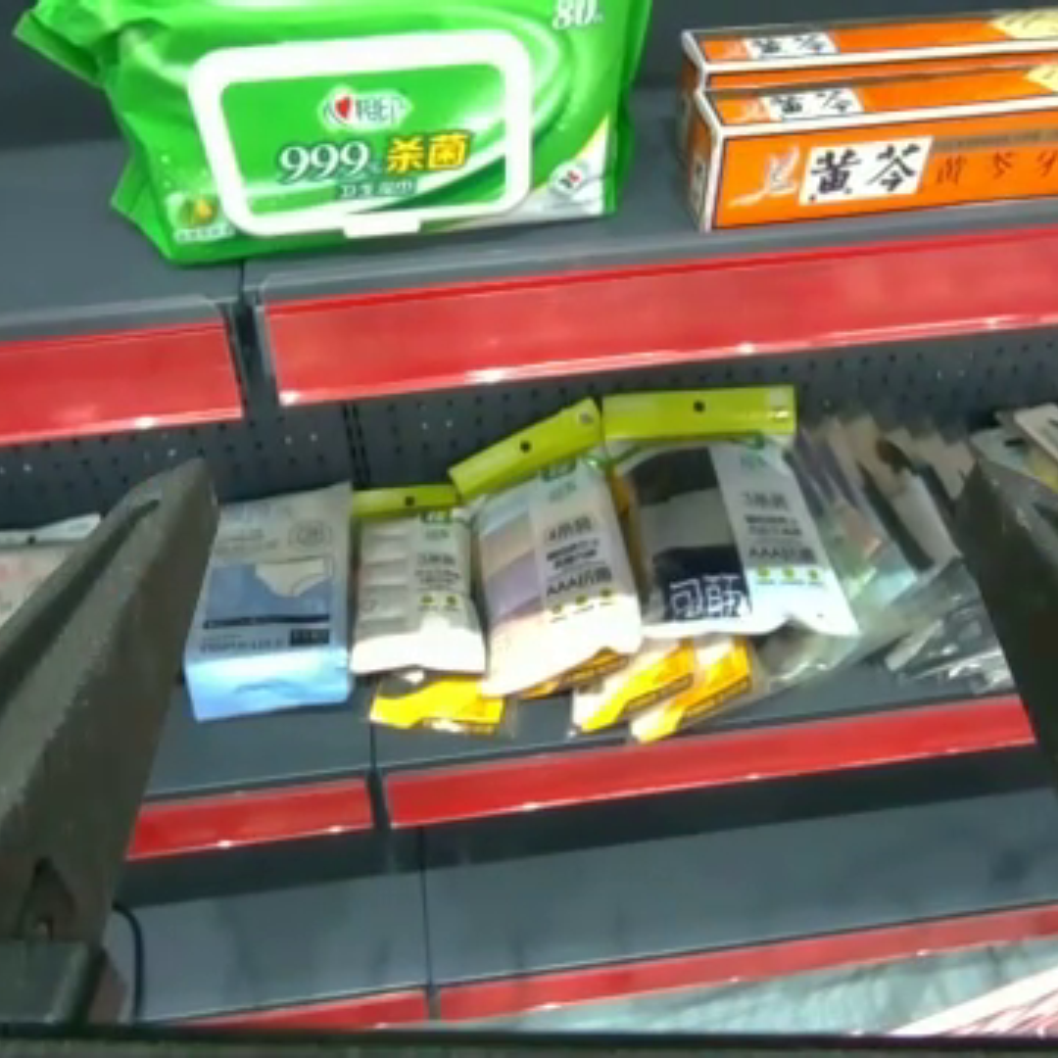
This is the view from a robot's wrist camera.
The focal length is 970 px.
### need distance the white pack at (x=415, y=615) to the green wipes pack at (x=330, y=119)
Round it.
Roughly 0.43 m.

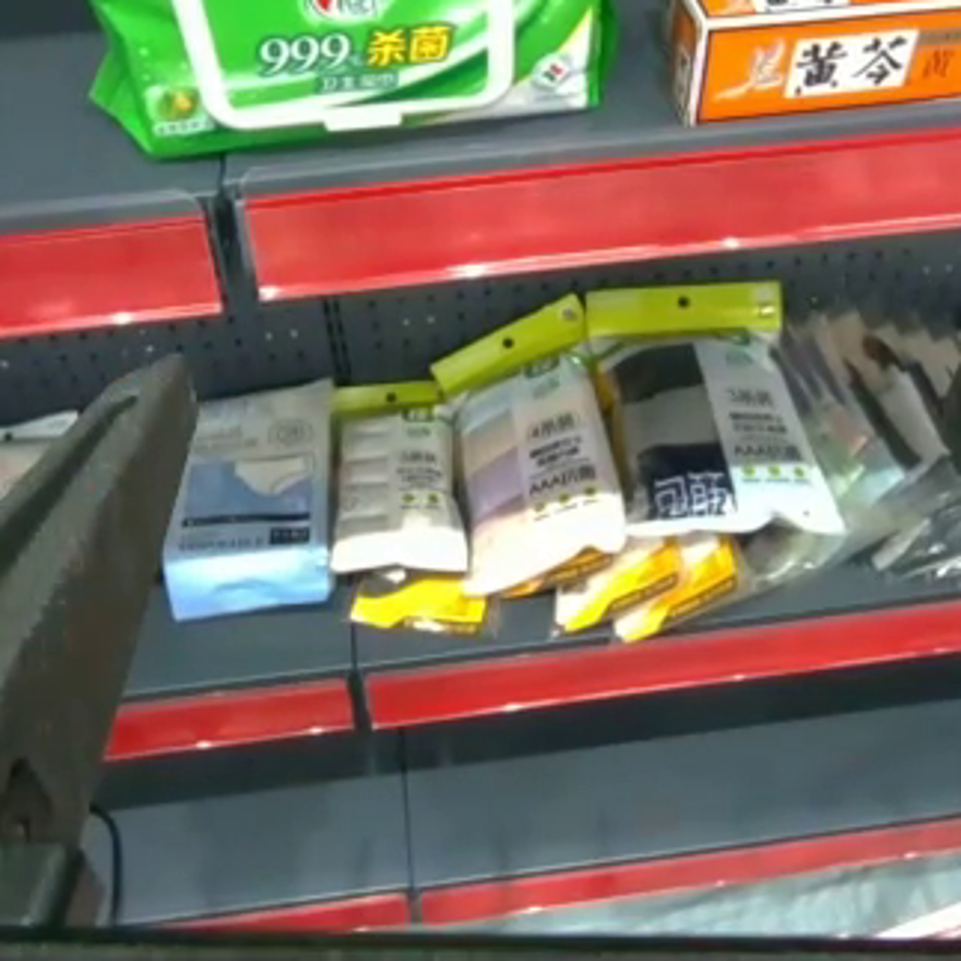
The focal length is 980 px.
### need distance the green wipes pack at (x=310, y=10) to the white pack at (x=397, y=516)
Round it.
Roughly 0.43 m.

